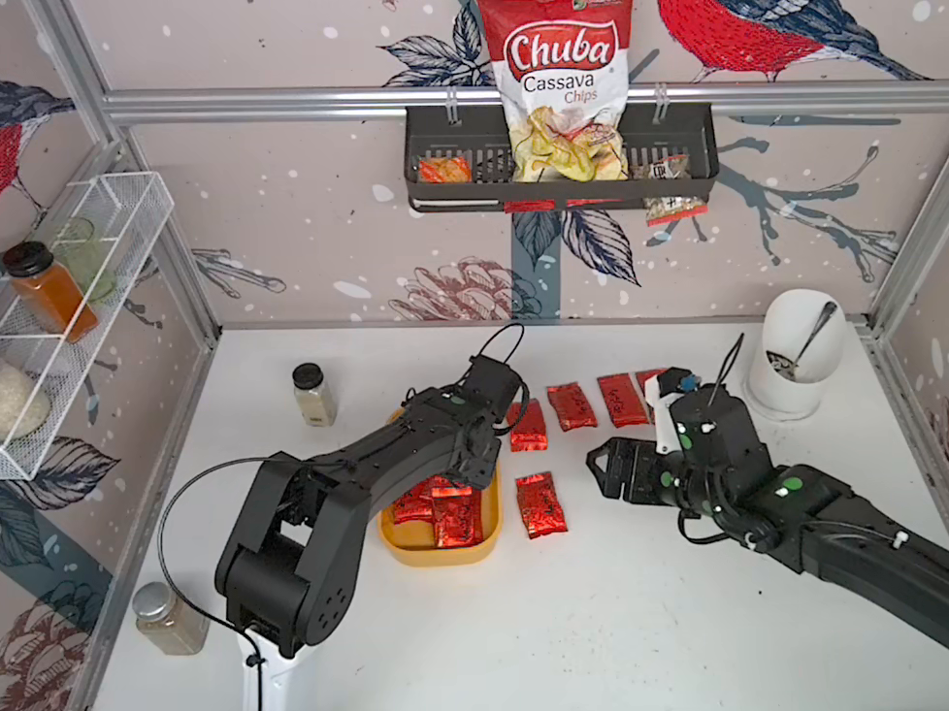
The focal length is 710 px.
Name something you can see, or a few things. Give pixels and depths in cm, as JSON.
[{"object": "white utensil cup", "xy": [801, 339], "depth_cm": 104.2}, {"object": "orange spice bottle", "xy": [52, 299], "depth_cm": 74.6}, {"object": "green item on shelf", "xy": [86, 258], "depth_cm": 76.8}, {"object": "black lid rice jar", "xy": [1, 403], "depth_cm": 66.1}, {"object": "black cap spice jar", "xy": [311, 390], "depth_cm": 103.3}, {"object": "metal spoon", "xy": [787, 368], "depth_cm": 110.2}]
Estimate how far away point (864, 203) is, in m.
1.122
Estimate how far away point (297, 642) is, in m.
0.538
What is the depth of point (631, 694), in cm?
84.0
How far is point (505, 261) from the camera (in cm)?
119.2
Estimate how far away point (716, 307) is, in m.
1.259
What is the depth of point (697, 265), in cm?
120.6
